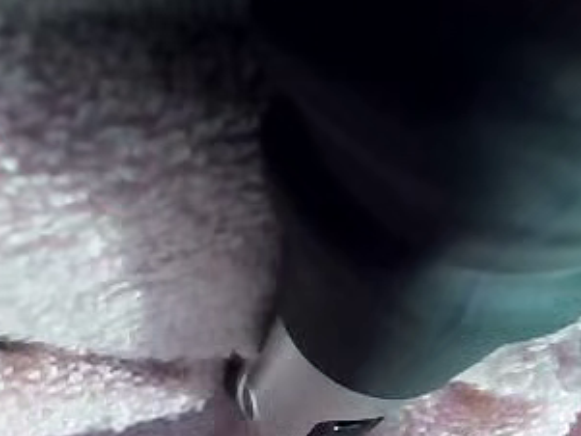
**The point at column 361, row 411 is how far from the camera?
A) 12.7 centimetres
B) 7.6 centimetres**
B

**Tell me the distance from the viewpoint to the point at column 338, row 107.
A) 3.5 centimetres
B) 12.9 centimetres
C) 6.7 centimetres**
C

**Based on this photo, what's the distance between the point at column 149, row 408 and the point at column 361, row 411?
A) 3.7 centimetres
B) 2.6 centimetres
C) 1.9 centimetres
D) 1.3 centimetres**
A

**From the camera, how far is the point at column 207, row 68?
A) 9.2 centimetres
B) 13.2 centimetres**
A

